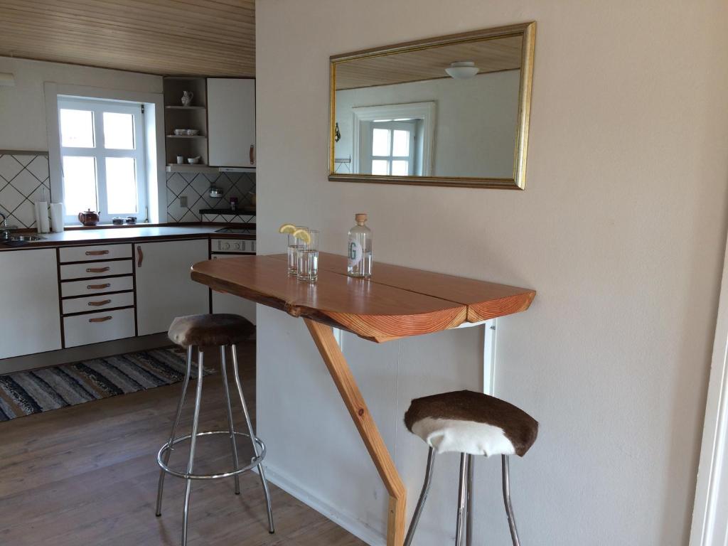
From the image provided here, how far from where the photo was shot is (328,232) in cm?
233

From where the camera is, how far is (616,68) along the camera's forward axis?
147 cm

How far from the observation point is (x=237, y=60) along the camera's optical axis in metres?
4.07

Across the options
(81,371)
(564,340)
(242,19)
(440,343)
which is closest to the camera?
(564,340)

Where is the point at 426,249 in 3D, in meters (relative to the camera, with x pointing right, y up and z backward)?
(0.21, 0.08, -1.98)

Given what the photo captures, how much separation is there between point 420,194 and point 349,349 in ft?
2.19

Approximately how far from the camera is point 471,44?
5.77 feet

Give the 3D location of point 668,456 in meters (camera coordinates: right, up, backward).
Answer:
(0.74, -0.44, -1.45)

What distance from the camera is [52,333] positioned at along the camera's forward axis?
3.96 m

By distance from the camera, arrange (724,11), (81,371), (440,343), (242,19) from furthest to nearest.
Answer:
(81,371) → (242,19) → (440,343) → (724,11)

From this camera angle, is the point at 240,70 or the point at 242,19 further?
the point at 240,70

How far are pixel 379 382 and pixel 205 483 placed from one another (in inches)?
41.6

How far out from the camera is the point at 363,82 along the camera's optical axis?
2104mm

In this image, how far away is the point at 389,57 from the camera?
6.56ft

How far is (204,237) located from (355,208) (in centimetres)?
266

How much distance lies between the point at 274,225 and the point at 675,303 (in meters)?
1.64

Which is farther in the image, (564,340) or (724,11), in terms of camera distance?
(564,340)

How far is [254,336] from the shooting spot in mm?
4773

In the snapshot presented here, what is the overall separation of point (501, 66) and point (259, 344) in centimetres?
160

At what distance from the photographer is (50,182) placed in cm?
443

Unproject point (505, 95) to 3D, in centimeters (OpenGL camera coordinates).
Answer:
(39, 50, -168)

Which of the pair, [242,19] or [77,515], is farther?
[242,19]

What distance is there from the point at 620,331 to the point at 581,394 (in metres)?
0.21
